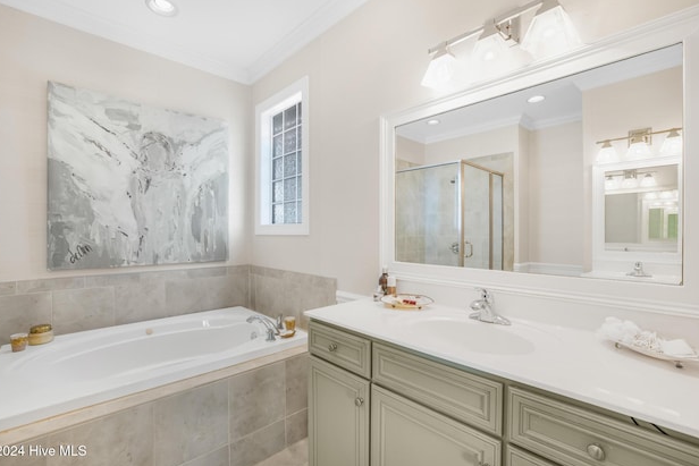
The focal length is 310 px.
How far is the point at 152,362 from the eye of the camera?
2263 millimetres

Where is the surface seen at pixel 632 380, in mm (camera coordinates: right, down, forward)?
(689, 359, 777)

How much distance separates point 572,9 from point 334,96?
134 cm

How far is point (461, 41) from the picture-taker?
1.45m

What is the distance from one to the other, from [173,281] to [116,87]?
152 centimetres

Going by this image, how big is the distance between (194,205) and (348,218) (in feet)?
4.73

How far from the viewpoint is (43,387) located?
172 cm

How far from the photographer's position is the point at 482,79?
1.39m

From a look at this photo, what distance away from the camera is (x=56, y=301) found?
208cm

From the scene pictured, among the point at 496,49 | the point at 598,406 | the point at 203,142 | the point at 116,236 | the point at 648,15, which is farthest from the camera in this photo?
the point at 203,142

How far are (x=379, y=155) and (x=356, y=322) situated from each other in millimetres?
981

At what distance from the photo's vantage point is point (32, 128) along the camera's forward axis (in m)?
1.99

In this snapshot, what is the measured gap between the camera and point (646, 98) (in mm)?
1052

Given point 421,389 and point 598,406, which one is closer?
point 598,406

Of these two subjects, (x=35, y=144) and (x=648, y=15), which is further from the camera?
(x=35, y=144)

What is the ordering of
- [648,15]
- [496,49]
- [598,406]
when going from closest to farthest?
[598,406] → [648,15] → [496,49]

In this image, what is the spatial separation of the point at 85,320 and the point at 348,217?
6.50 ft

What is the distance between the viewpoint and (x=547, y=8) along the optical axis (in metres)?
1.14

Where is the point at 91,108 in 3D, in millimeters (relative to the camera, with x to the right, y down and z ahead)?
(-1797, -869, 2161)

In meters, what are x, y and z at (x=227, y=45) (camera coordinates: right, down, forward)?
(-0.98, -1.51, 2.51)

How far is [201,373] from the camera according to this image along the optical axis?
166cm

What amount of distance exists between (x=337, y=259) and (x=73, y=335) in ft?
6.03

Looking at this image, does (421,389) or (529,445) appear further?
(421,389)
